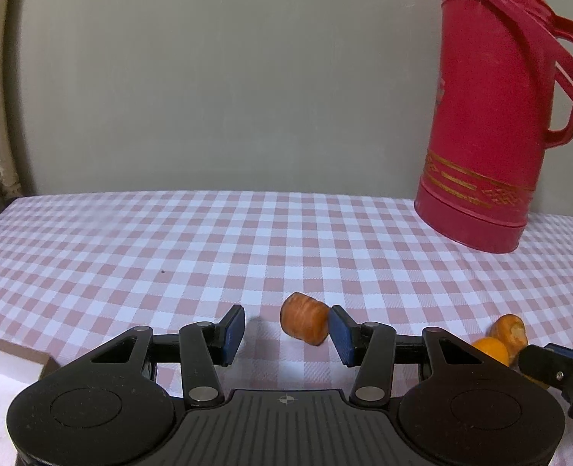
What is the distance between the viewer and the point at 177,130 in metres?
0.353

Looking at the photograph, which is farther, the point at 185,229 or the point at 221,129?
the point at 221,129

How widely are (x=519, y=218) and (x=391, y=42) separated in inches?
10.16

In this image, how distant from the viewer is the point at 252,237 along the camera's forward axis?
0.863 feet

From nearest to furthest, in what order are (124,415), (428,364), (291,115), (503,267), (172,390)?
(124,415), (428,364), (172,390), (503,267), (291,115)

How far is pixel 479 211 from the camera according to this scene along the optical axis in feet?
0.788

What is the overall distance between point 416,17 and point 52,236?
52.5 centimetres

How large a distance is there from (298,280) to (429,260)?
125 millimetres

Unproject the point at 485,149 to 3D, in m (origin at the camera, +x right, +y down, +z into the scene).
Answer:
(0.192, -0.082, 0.217)

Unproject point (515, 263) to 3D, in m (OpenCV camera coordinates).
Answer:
(0.247, 0.031, 0.230)

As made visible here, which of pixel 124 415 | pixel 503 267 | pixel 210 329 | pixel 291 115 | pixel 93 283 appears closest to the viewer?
pixel 124 415

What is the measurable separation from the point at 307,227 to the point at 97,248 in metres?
0.216

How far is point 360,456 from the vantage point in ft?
0.131

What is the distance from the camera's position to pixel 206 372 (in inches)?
2.72

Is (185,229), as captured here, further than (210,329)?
Yes

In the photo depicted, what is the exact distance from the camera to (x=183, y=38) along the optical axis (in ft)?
0.949

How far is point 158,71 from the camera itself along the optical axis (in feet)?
1.019

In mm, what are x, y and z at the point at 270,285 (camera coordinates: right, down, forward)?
(-12, 39, 207)

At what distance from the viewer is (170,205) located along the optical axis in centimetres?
32.0

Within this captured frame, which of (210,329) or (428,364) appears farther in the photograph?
(210,329)

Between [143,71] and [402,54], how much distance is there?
344 mm

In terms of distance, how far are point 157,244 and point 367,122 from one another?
0.934 ft

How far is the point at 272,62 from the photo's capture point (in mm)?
305
